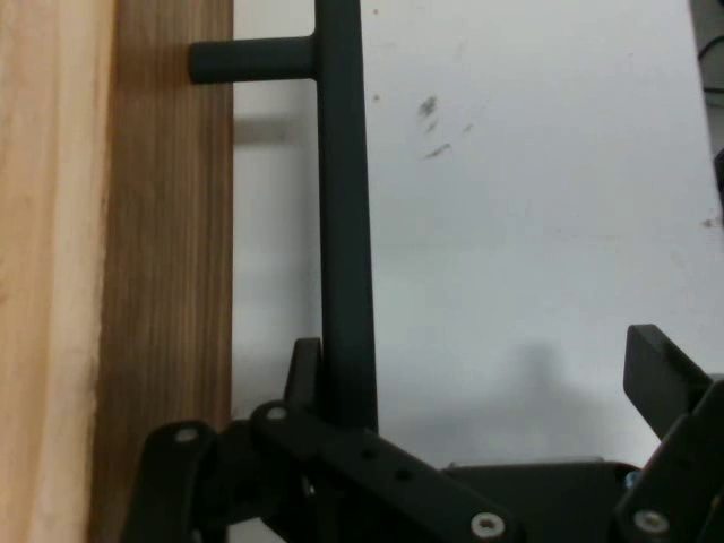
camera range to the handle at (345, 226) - 7.0 inches
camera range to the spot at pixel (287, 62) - 8.1 inches
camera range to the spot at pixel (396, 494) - 4.0 inches
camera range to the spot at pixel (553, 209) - 10.2 inches
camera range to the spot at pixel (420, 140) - 10.6 inches
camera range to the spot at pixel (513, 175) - 10.3 inches
